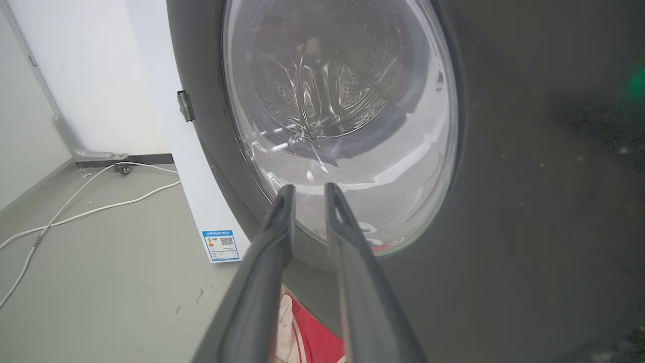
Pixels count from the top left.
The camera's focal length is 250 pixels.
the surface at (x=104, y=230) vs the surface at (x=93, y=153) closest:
The surface at (x=104, y=230).
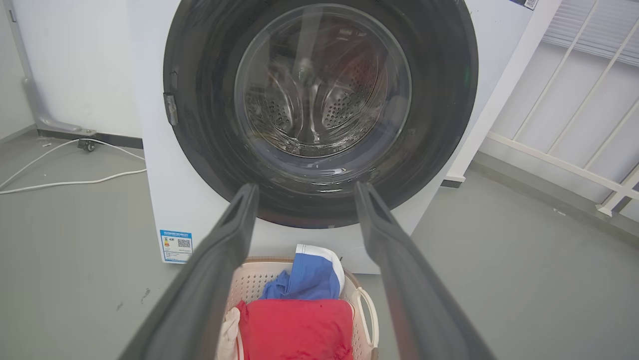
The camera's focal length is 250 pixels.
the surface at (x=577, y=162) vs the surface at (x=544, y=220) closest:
The surface at (x=544, y=220).
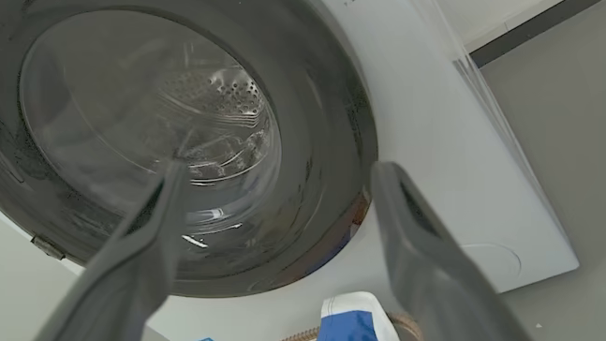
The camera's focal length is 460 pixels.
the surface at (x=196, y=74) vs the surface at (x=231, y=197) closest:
The surface at (x=196, y=74).
